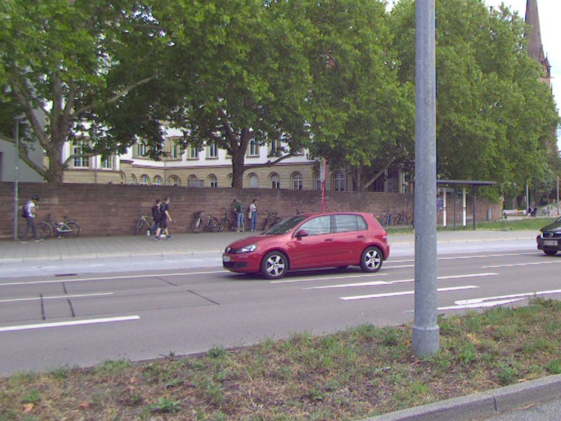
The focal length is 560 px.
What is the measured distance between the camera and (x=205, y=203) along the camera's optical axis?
1115 inches

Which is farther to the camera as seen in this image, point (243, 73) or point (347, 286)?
point (243, 73)

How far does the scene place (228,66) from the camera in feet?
67.1

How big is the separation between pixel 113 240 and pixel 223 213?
27.8ft

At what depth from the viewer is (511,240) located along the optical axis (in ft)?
75.1

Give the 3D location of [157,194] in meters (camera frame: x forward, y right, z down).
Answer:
(26.71, -5.61, -0.71)

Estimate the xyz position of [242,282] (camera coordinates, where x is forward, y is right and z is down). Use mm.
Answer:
(11217, -723, 1356)

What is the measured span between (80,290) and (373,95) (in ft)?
64.8

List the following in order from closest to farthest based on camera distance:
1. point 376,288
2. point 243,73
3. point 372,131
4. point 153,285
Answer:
1. point 376,288
2. point 153,285
3. point 243,73
4. point 372,131

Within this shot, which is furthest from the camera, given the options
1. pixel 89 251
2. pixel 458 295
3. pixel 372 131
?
pixel 372 131

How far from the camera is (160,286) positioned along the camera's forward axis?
36.3 ft

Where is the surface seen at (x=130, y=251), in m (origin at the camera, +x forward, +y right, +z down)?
(18.78, -4.79, 1.25)

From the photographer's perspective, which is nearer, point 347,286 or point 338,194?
point 347,286

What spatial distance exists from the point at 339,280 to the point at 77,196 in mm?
16600

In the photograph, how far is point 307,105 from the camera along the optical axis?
2782 centimetres

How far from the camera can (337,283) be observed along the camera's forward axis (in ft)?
35.5

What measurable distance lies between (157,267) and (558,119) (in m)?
50.8

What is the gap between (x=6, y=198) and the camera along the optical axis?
2299 centimetres

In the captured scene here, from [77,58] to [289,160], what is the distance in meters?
43.8

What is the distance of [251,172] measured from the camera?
66087 mm

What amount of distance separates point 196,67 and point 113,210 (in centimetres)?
829

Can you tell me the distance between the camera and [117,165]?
56.0 metres

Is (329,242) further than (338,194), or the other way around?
(338,194)
